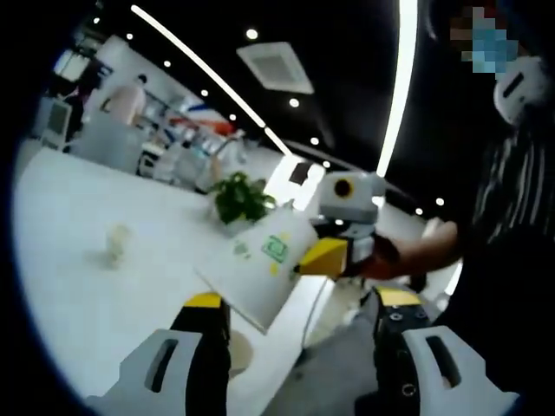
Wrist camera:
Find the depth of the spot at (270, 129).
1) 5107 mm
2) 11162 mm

1

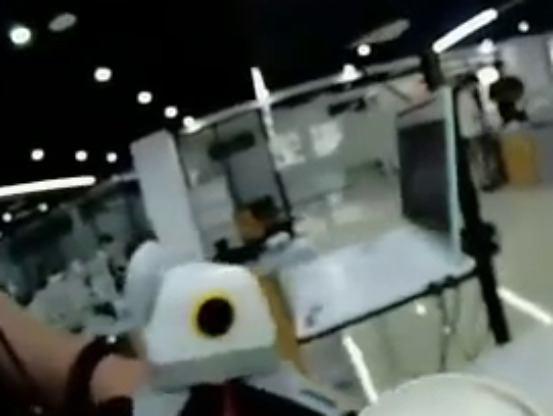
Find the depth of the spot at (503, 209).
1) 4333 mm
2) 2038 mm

1

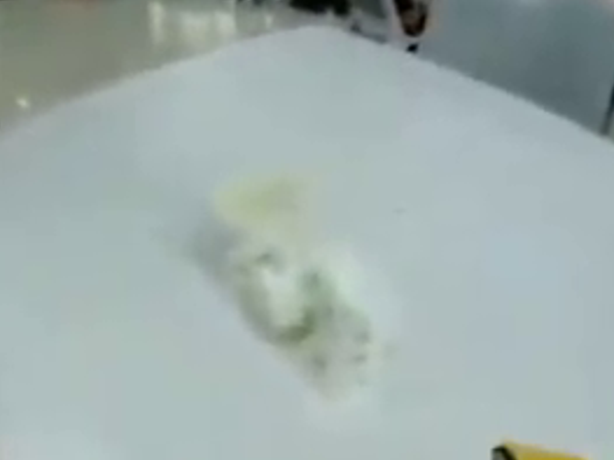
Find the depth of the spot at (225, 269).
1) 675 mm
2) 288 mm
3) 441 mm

3

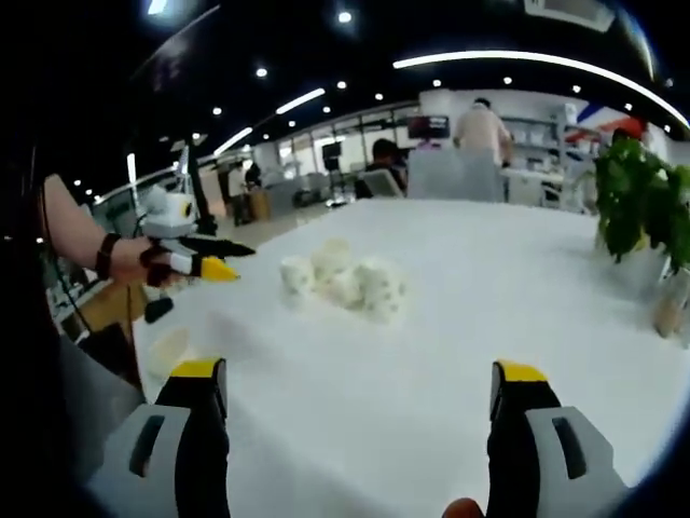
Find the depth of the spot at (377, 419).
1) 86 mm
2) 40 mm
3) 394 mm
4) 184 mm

4

